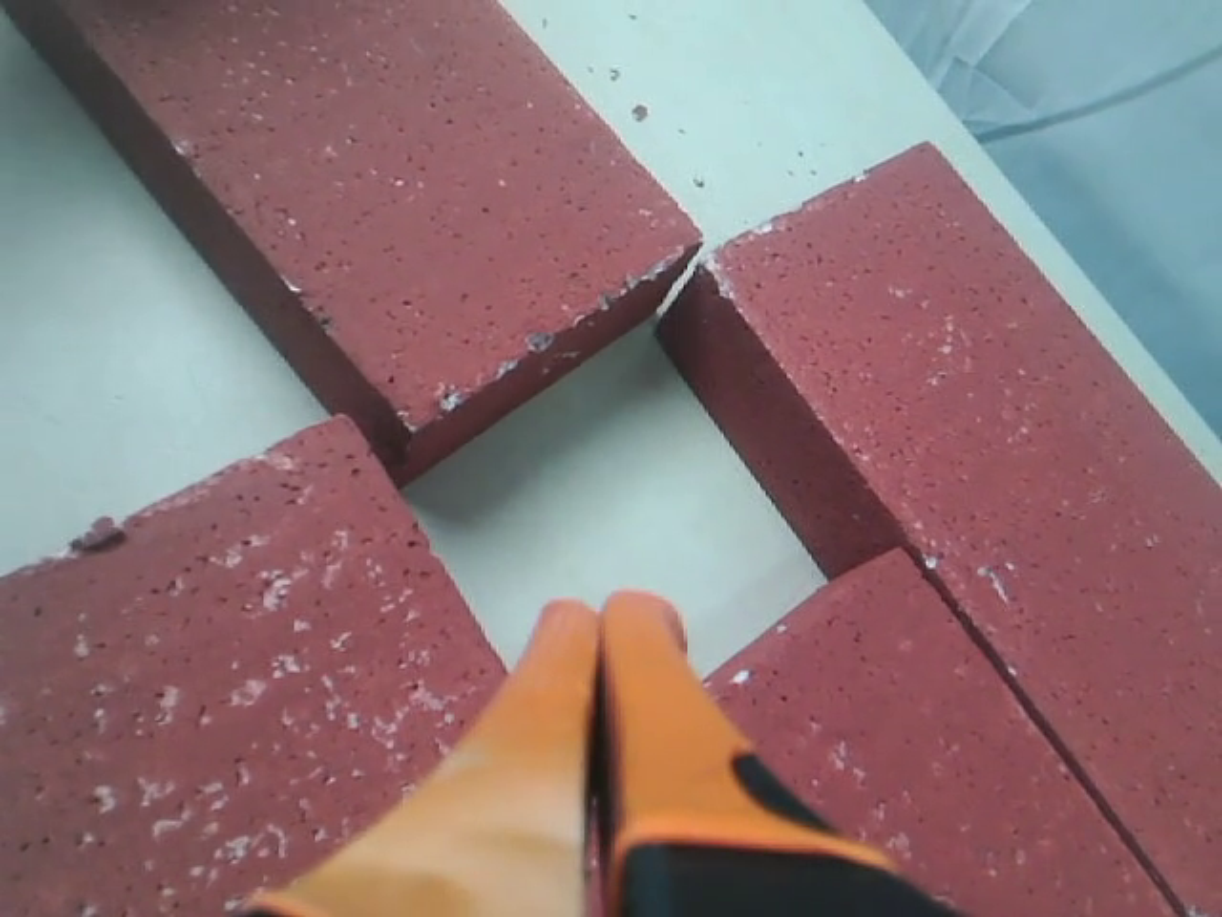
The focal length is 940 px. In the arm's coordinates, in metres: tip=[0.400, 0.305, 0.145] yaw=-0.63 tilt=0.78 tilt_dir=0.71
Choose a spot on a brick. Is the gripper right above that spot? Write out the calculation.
Brick: at (235, 679)
Going straight down, the gripper lands at: (491, 734)
Error right in the picture ≈ -0.056 m
Error up in the picture ≈ 0.010 m
Picture right, in the arm's axes = (cos(yaw), sin(yaw)) = (cos(-0.63), sin(-0.63)) = (0.808, -0.589)
Picture up, in the arm's axes = (-sin(yaw), cos(yaw)) = (0.589, 0.808)
Move = error right × picture right + error up × picture up = -0.056 × (0.808, -0.589) + 0.010 × (0.589, 0.808) = (-0.039, 0.041) m
Goal = tip + move = (0.400, 0.305) + (-0.039, 0.041) = (0.361, 0.346) m
Distance to move = √((-0.039)² + 0.041²) = 0.057 m
Lined up (within 0.02 m)? 0.057 ≥ 0.02, so no
